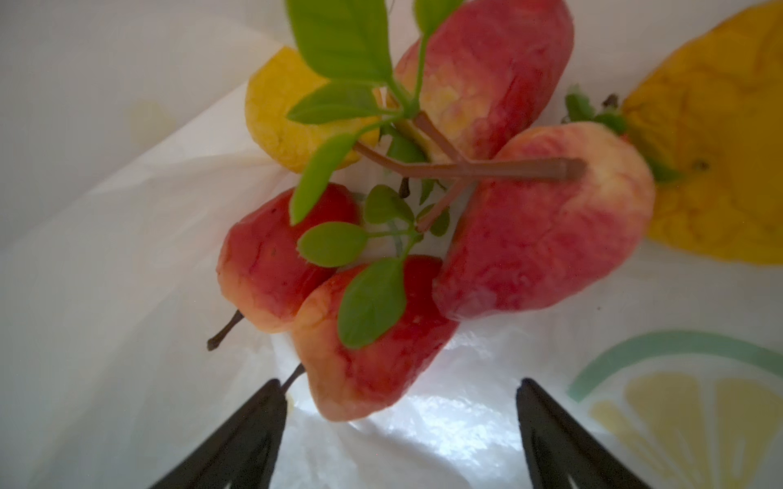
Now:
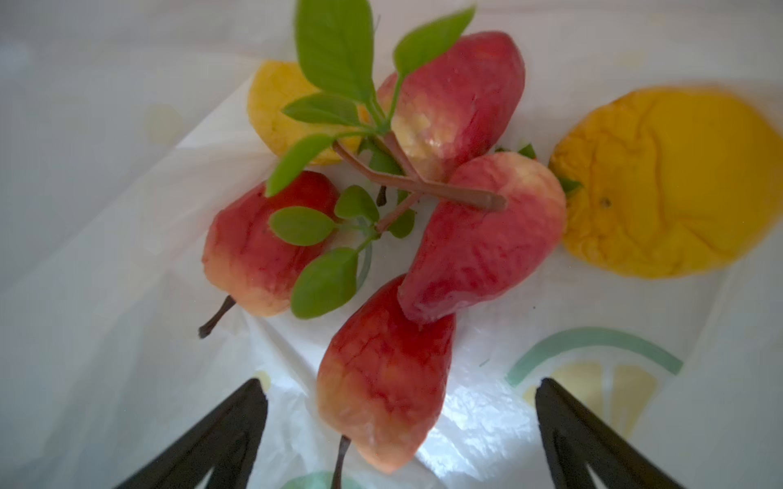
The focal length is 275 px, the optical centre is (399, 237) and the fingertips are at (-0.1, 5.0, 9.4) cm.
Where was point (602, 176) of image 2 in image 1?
[697, 130]
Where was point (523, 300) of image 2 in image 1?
[584, 299]
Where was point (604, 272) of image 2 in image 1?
[697, 257]
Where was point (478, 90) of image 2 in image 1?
[517, 52]
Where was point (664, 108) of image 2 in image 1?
out of view
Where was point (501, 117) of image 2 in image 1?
[546, 82]
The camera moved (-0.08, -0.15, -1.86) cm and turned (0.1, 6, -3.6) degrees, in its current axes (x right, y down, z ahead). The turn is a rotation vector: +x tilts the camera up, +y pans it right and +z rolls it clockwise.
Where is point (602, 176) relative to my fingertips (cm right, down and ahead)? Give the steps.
Match in image 1: (697, 130)
Lens distortion: small
Without the rotation = (697, 130) rotated by (-0.1, -6, 3.6) degrees = (646, 157)
Disparity in x = 646 - 602 = 44 px
Pixels from centre = 646 - 399 = 247 px
Depth = (focal length * move right - pixels from centre * move ahead) / disparity = (275 * (-0.08) - 247 * (-1.86)) / 44 = (-22 - (-459.42)) / 44 = 437.42 / 44 = 9.9 cm
Right of the camera = (x - centre x) * depth / focal length = (602 - 399) * 9.9 / 275 = 7.3 cm
Down from the camera = (y - centre y) * depth / focal length = (176 - 237) * 9.9 / 275 = -2.2 cm
From the fingertips = (right, down, depth) - fingertips = (7.3, -2.2, 9.9) - (-0.1, 5.0, 9.4) = (7.4, -7.2, 0.5) cm
Is that point where the fingertips would close? no
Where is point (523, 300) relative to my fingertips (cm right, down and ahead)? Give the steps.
Match in image 1: (584, 299)
Lens distortion: small
Without the rotation = (584, 299) rotated by (-0.1, -6, 3.6) degrees = (541, 306)
Disparity in x = 541 - 523 = 18 px
Pixels from centre = 541 - 399 = 142 px
Depth = (focal length * move right - pixels from centre * move ahead) / disparity = (275 * (-0.08) - 142 * (-1.86)) / 18 = (-22 - (-264.12)) / 18 = 242.12 / 18 = 13.5 cm
Right of the camera ~ 6.1 cm
Down from the camera ~ 2.9 cm
From the fingertips = (right, down, depth) - fingertips = (6.1, 2.9, 13.5) - (-0.1, 5.0, 9.4) = (6.2, -2.1, 4.1) cm
Is that point where the fingertips would close? no
